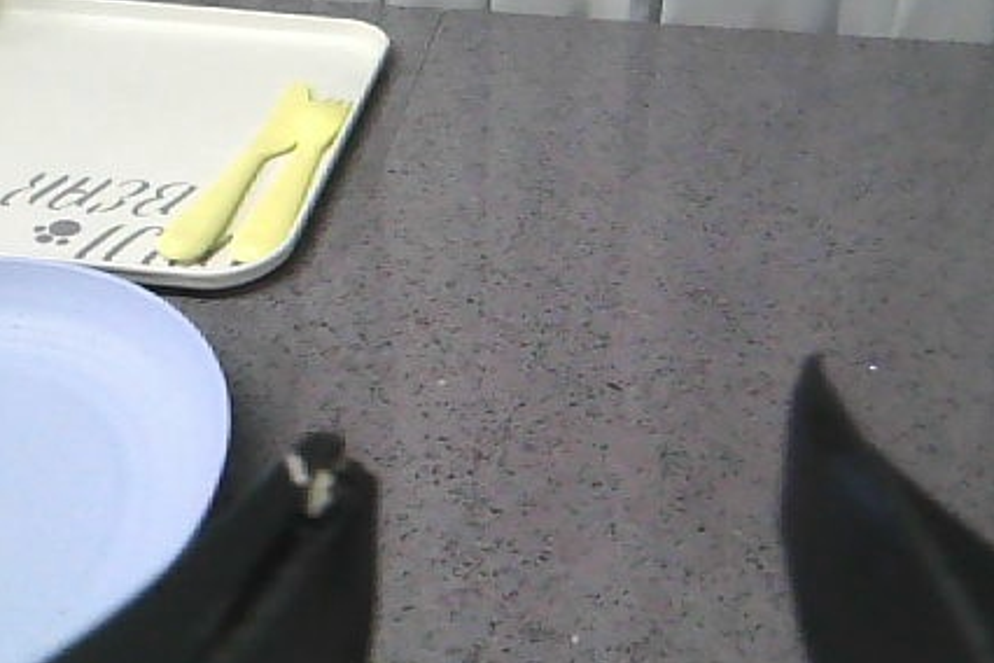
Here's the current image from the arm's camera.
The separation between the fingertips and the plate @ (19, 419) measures 14 inches.
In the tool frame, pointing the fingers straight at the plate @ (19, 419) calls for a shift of 8 inches left and 6 inches down.
